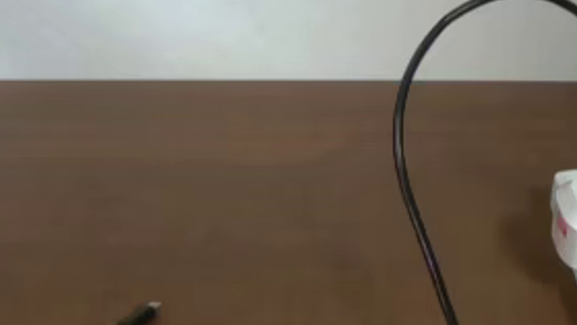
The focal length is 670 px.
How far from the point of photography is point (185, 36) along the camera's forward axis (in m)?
0.622

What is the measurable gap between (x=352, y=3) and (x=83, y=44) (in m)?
0.251

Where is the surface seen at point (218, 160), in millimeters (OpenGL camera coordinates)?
(-51, 2, -509)

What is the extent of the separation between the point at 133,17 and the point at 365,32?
8.22 inches

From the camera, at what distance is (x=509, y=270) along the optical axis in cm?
38.0

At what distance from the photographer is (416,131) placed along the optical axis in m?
0.532

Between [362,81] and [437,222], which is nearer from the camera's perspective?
[437,222]

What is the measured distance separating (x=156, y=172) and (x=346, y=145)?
0.143 metres

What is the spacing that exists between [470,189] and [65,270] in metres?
0.264

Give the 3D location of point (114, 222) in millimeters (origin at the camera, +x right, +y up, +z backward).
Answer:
(-110, -38, -446)

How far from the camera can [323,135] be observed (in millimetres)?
533

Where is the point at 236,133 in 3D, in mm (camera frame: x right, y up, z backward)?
(-40, 23, -544)

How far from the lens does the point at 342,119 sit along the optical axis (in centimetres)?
55.7

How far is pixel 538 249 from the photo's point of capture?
1.292ft

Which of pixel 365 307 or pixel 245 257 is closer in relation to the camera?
pixel 365 307

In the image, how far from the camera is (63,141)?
21.63 inches

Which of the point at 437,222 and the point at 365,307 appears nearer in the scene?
the point at 365,307

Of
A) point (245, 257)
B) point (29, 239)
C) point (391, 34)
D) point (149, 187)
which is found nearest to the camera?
point (245, 257)

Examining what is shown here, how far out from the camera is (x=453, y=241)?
0.407 metres

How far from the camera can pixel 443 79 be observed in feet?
2.022

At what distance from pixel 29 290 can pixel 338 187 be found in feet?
0.663

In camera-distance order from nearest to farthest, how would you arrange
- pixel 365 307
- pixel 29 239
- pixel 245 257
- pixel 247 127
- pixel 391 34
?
1. pixel 365 307
2. pixel 245 257
3. pixel 29 239
4. pixel 247 127
5. pixel 391 34

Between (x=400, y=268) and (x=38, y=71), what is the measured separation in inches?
16.95
